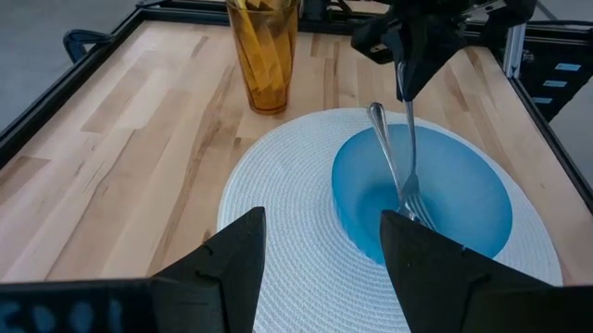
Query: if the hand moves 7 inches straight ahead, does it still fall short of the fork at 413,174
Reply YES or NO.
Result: YES
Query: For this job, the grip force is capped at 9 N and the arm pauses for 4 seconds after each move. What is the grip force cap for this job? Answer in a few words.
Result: 9 N
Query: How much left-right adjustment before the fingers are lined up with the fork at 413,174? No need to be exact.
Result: About 5 inches to the right.
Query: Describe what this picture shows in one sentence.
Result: Above a wooden table, a black gripper holds a metal utensil over a blue bowl on a round white placemat, with an amber glass nearby and another gripper's dark fingers in the foreground.
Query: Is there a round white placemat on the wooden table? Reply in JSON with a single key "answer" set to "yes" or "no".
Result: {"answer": "yes"}
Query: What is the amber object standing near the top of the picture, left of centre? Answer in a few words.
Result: An amber drinking glass
